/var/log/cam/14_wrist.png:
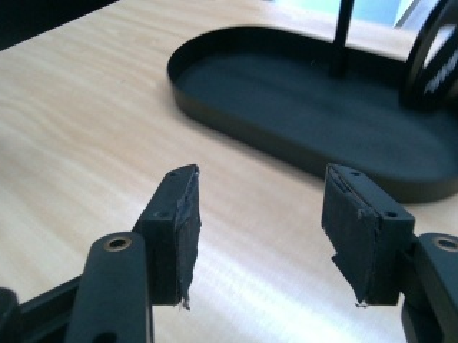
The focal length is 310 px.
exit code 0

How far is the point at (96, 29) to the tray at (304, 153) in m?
Roughly 0.389 m in a straight line.
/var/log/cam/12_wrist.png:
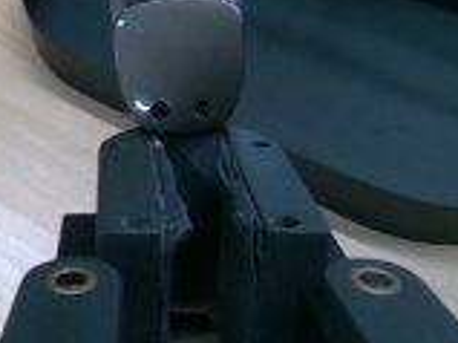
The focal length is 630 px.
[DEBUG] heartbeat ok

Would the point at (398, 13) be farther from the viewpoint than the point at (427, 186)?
yes
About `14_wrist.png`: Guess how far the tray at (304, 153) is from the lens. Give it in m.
Approximately 0.232 m.
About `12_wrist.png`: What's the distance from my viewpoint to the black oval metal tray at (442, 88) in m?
Its depth is about 0.326 m.
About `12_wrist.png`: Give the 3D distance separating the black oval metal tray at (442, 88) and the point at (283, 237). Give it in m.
The distance is about 0.275 m.
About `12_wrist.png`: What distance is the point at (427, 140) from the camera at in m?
The point at (427, 140) sits about 0.307 m away.
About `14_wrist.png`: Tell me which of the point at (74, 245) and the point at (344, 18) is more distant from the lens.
The point at (344, 18) is deeper.
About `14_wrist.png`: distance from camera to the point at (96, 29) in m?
Looks like 0.457 m.
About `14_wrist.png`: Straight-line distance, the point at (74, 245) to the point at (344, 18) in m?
0.296 m or so.
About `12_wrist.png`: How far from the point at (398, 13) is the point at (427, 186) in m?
roughly 0.112 m
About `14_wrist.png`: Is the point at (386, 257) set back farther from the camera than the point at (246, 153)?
no
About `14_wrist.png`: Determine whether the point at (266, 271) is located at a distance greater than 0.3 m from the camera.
no
